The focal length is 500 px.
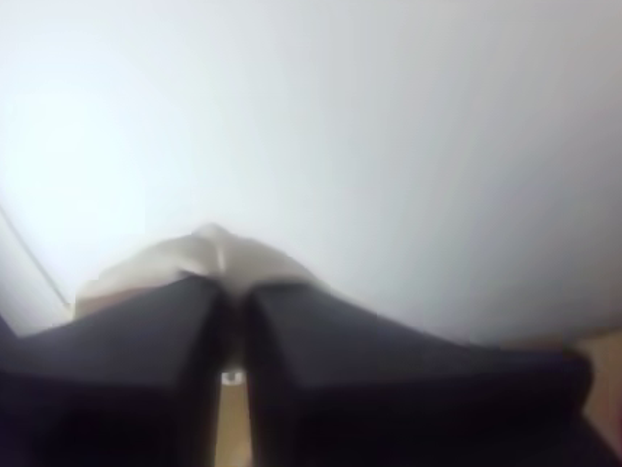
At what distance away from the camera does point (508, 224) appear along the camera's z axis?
0.695m

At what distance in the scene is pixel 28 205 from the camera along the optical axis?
43.69 inches

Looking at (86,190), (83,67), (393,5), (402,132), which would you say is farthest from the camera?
(86,190)

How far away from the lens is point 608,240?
2.141 feet

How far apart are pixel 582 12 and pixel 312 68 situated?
370 millimetres

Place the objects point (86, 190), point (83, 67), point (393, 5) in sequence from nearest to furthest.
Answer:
point (393, 5), point (83, 67), point (86, 190)

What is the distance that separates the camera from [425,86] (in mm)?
617

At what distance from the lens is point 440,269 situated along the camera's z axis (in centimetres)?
78.2

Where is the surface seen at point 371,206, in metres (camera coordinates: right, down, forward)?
(0.093, -0.039, 0.756)

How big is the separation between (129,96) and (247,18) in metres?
0.280

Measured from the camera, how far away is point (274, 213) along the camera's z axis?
2.728ft

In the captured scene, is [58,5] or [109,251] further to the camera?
[109,251]

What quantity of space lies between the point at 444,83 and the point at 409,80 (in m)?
0.046

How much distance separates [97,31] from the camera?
2.403 ft

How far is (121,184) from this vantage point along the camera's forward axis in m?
0.929

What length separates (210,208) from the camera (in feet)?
2.872

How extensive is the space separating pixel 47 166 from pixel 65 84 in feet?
0.798

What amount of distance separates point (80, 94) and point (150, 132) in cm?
16.7

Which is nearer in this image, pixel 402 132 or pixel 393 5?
pixel 393 5

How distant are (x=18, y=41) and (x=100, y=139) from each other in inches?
10.74

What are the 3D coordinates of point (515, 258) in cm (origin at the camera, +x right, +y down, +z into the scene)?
(31.5, 4.8, 72.4)

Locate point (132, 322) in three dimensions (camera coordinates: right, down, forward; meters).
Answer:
(-0.023, 0.012, 0.061)

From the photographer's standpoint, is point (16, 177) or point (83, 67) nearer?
point (83, 67)
